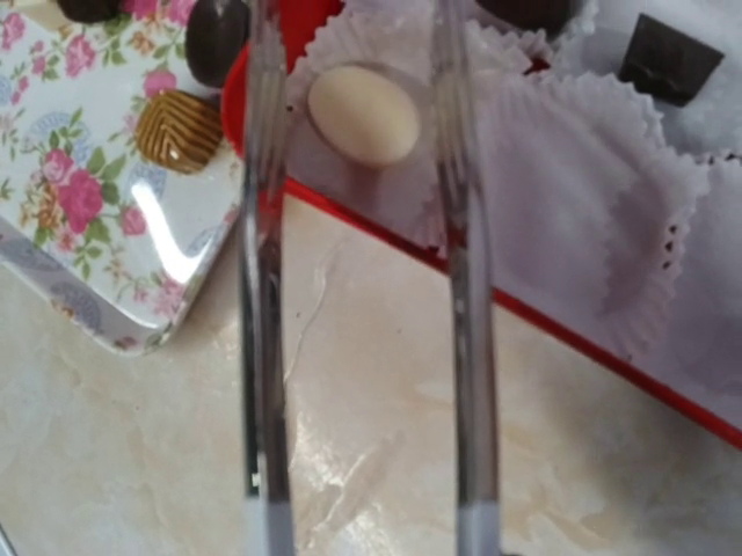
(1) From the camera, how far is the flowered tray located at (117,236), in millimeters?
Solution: The flowered tray located at (117,236) sits about 221 mm away.
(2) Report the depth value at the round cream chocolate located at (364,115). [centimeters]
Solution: I'd estimate 18.0 cm.
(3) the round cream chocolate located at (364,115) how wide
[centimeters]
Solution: My estimate is 3.7 cm.
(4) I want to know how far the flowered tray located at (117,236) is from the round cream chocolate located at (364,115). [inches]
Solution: It's about 4.4 in.
